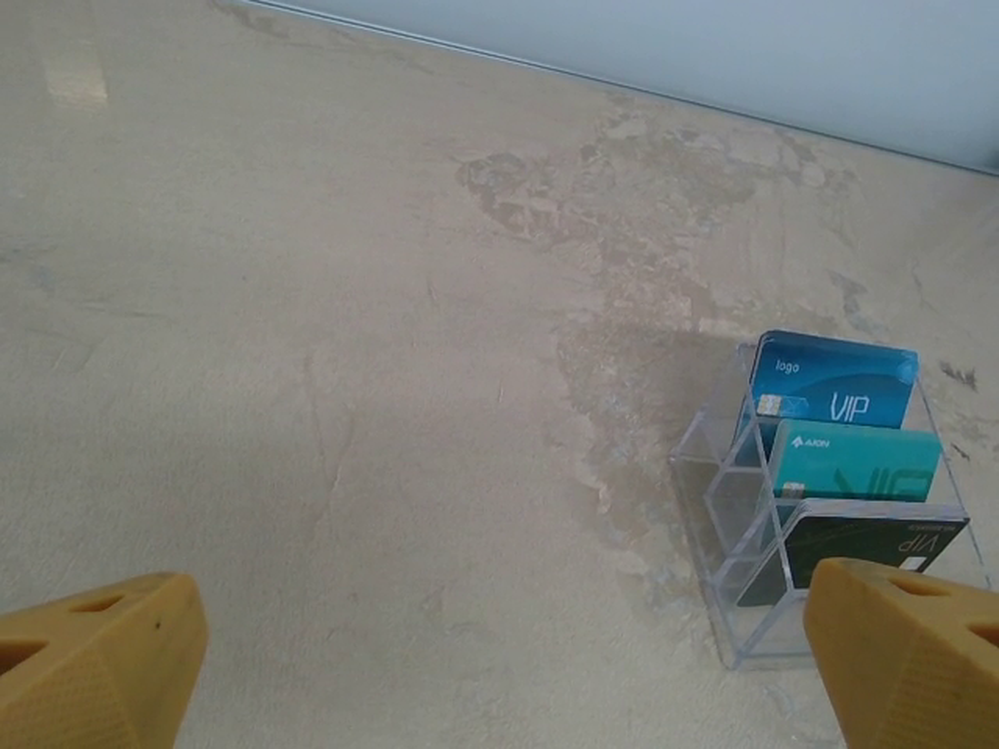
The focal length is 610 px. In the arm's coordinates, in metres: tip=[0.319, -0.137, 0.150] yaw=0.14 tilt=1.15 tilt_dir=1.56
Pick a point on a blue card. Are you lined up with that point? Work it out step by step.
Blue card: pixel (834, 383)
Spot straight below the gripper: (366, 724)
Gap right in the image ≈ 0.177 m
Gap up in the image ≈ 0.131 m
Image right, in the arm's axes = (cos(yaw), sin(yaw)) = (cos(0.14), sin(0.14)) = (0.990, 0.140)
Image up, in the arm's axes = (-sin(yaw), cos(yaw)) = (-0.140, 0.990)
Move = gap right × image right + gap up × image up = 0.177 × (0.990, 0.140) + 0.131 × (-0.140, 0.990) = (0.157, 0.154) m
New position = tip + move = (0.319, -0.137) + (0.157, 0.154) = (0.476, 0.017) m
Length of the move = √(0.157² + 0.154²) = 0.220 m
Lined up (within 0.02 m)? 0.220 ≥ 0.02, so no
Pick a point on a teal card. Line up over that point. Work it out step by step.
Teal card: pixel (856, 462)
Spot straight below the gripper: (366, 724)
Gap right in the image ≈ 0.185 m
Gap up in the image ≈ 0.098 m
Image right, in the arm's axes = (cos(yaw), sin(yaw)) = (cos(0.14), sin(0.14)) = (0.990, 0.140)
Image up, in the arm's axes = (-sin(yaw), cos(yaw)) = (-0.140, 0.990)
Move = gap right × image right + gap up × image up = 0.185 × (0.990, 0.140) + 0.098 × (-0.140, 0.990) = (0.169, 0.123) m
New position = tip + move = (0.319, -0.137) + (0.169, 0.123) = (0.488, -0.014) m
Length of the move = √(0.169² + 0.123²) = 0.209 m
Already lined up (within 0.02 m)? 0.209 ≥ 0.02, so no
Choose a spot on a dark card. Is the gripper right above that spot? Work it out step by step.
Dark card: pixel (874, 546)
Spot straight below the gripper: (366, 724)
Gap right in the image ≈ 0.190 m
Gap up in the image ≈ 0.065 m
Image right, in the arm's axes = (cos(yaw), sin(yaw)) = (cos(0.14), sin(0.14)) = (0.990, 0.140)
Image up, in the arm's axes = (-sin(yaw), cos(yaw)) = (-0.140, 0.990)
Move = gap right × image right + gap up × image up = 0.190 × (0.990, 0.140) + 0.065 × (-0.140, 0.990) = (0.179, 0.091) m
New position = tip + move = (0.319, -0.137) + (0.179, 0.091) = (0.498, -0.046) m
Length of the move = √(0.179² + 0.091²) = 0.201 m
Lined up (within 0.02 m)? 0.201 ≥ 0.02, so no
